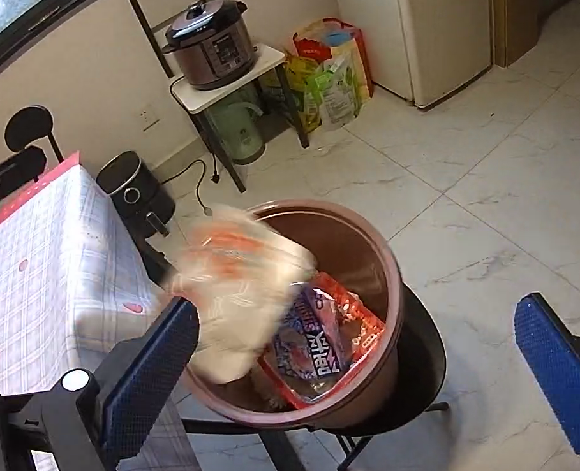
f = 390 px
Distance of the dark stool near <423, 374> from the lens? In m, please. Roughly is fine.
In camera coordinates, the dark stool near <423, 374> has a depth of 0.54 m.
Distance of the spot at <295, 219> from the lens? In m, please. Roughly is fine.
In camera coordinates, the spot at <295, 219> has a depth of 0.46 m.
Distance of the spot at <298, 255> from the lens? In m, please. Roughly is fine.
In camera coordinates, the spot at <298, 255> has a depth of 0.39 m.
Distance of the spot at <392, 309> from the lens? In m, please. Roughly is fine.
In camera coordinates, the spot at <392, 309> has a depth of 0.34 m.
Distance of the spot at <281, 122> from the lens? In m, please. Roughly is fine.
In camera coordinates, the spot at <281, 122> has a depth of 1.67 m.
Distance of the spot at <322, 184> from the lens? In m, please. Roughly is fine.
In camera coordinates, the spot at <322, 184> has a depth of 1.43 m.
